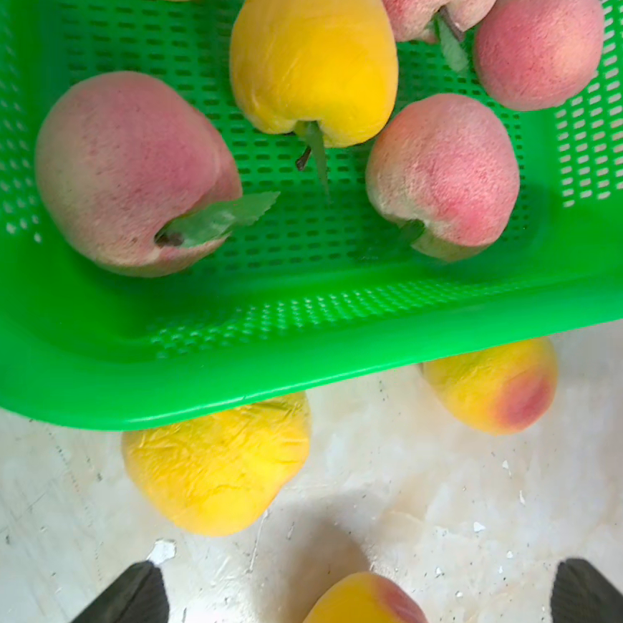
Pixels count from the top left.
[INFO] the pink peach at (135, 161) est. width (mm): 65
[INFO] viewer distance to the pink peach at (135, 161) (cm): 16.3
